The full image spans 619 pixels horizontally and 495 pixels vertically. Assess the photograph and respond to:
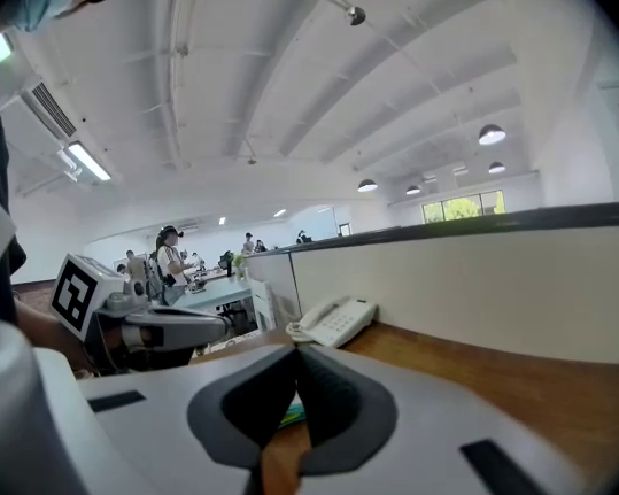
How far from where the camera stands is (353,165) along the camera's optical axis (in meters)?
5.40

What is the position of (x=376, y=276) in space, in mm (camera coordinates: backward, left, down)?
(-507, -203, 86)

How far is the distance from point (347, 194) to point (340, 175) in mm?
648

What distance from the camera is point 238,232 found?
4587mm

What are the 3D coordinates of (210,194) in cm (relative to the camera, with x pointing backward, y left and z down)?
(-365.1, 229.8, -126.8)

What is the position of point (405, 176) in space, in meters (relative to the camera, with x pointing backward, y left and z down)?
(-5.671, -3.488, -2.597)

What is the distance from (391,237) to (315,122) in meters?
3.85

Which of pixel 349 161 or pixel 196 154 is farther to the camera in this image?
pixel 349 161

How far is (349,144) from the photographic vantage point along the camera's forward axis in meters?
4.34

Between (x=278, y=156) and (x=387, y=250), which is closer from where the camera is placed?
(x=387, y=250)

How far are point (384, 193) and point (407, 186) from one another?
878 mm

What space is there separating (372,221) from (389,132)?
280.1 cm

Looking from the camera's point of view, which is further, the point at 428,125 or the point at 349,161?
the point at 349,161

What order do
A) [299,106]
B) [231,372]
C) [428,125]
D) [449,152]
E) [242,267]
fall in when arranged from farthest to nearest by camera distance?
1. [449,152]
2. [428,125]
3. [299,106]
4. [242,267]
5. [231,372]

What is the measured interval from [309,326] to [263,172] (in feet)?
14.53

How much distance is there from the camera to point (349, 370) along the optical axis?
70mm

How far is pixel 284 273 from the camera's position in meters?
1.09

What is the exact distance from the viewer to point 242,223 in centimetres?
463.4

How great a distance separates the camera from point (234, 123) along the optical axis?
2783 millimetres

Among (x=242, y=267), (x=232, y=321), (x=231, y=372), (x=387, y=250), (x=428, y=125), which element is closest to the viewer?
(x=231, y=372)

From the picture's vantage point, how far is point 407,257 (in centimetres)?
41.6

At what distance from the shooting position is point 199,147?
3.00 metres

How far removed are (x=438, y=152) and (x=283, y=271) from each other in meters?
6.27
